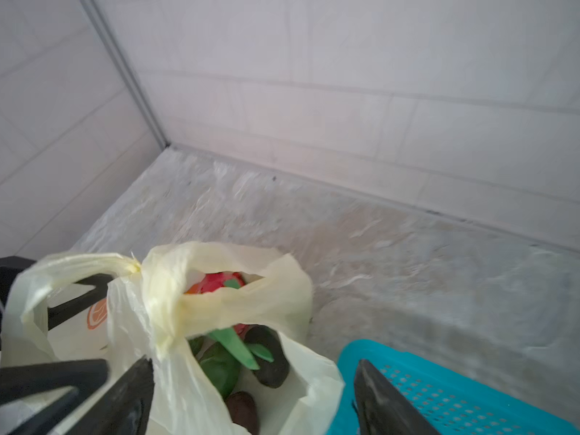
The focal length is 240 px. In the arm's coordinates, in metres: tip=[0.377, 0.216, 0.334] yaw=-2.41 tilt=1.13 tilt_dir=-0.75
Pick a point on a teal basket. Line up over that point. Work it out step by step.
Teal basket: at (464, 408)
Spot straight below the gripper: (301, 408)
Error right in the image ≈ 0.174 m
Error up in the image ≈ -0.002 m
Image right, in the arm's axes = (cos(yaw), sin(yaw)) = (cos(-2.41), sin(-2.41)) = (-0.744, -0.668)
Image up, in the arm's axes = (-sin(yaw), cos(yaw)) = (0.668, -0.744)
Move = error right · image right + error up · image up = 0.174 · (-0.744, -0.668) + (-0.002) · (0.668, -0.744) = (-0.131, -0.115) m
Target = tip + move = (0.377, 0.216) + (-0.131, -0.115) = (0.246, 0.101) m
Distance to move = √((-0.131)² + (-0.115)²) = 0.174 m
Lined up before the move (within 0.02 m)? 0.174 ≥ 0.02, so no
